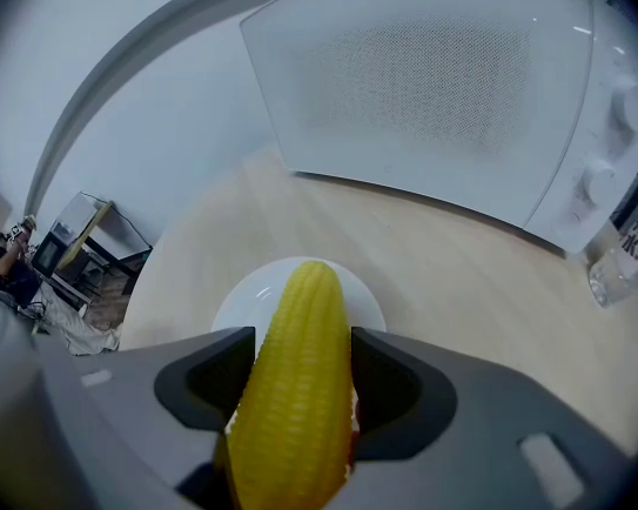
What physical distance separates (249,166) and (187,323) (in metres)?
0.387

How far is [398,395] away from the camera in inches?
2.19

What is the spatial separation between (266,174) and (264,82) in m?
0.187

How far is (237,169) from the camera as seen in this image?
1.331 feet

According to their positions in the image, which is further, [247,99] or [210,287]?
[247,99]

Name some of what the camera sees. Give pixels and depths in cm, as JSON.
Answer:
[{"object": "yellow corn cob", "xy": [299, 397], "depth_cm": 6.0}, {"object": "small white plate", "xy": [240, 296], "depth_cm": 17.0}]

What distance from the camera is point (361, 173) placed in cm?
22.8

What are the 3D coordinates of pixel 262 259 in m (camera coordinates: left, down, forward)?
(0.068, 0.005, 0.207)

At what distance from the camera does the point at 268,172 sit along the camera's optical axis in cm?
35.1

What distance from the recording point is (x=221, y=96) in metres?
0.641

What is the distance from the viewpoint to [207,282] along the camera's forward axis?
201 mm

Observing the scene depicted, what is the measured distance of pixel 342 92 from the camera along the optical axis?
150mm

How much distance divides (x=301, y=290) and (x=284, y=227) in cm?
14.7

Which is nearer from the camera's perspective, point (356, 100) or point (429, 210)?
point (356, 100)

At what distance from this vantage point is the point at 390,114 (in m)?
0.146

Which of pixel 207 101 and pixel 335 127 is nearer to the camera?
pixel 335 127

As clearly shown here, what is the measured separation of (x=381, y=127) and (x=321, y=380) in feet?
0.739

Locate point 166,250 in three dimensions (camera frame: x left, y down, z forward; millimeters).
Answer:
(280, -4, 259)
